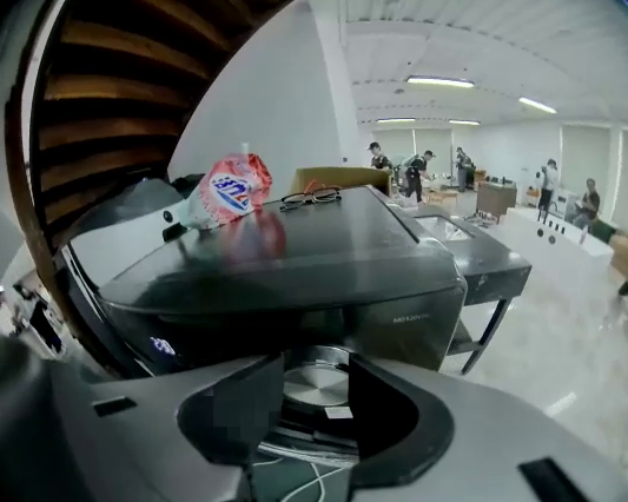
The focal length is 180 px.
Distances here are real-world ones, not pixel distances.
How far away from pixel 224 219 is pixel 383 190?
93.3 cm

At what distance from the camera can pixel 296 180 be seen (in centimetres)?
103.2

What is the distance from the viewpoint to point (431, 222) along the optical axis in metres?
1.081

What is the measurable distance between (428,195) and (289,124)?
4352 millimetres

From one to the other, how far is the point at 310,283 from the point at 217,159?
1.848 meters

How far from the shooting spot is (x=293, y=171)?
149.5cm

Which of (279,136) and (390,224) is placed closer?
(390,224)

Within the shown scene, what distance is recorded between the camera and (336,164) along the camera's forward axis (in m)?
1.449

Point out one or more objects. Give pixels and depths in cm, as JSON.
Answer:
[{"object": "pink detergent bag", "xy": [219, 191], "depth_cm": 43.8}]

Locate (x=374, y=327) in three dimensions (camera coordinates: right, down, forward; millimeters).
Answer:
(38, 48, 103)

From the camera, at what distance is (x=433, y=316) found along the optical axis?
3.87 inches

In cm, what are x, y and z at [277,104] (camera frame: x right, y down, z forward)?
(-29.8, -121.0, 124.7)

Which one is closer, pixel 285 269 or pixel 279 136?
pixel 285 269

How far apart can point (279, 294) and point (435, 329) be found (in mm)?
109

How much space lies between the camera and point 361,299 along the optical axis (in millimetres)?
100

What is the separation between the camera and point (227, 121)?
4.304 ft

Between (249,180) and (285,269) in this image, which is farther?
(249,180)

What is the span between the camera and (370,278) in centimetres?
10.8
